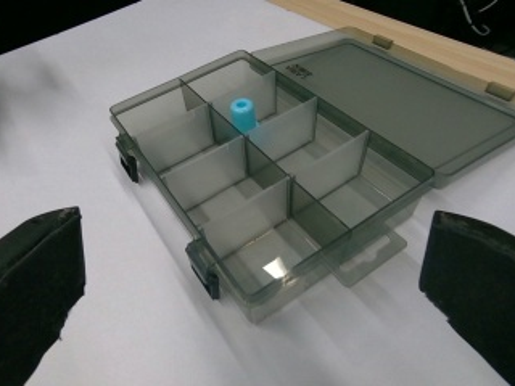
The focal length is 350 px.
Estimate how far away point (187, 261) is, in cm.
22.7
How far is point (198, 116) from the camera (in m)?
0.27
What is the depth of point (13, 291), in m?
0.06
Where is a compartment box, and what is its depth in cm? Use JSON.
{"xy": [292, 192], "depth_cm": 21.3}
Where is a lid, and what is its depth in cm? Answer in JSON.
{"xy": [448, 116], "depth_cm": 27.0}
